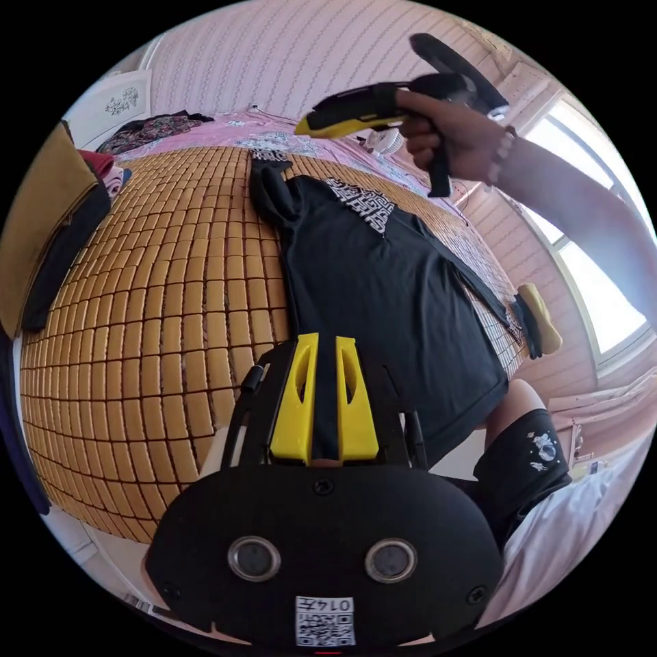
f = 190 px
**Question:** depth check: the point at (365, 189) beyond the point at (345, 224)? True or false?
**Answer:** true

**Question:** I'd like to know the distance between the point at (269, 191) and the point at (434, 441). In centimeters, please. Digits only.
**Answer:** 43.3

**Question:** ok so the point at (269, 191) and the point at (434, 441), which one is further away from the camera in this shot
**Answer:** point at (269, 191)

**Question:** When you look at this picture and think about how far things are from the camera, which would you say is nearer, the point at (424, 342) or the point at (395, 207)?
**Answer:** point at (424, 342)

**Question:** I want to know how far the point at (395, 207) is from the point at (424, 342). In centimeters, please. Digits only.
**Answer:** 40.1

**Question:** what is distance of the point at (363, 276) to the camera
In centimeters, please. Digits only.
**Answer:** 27.0

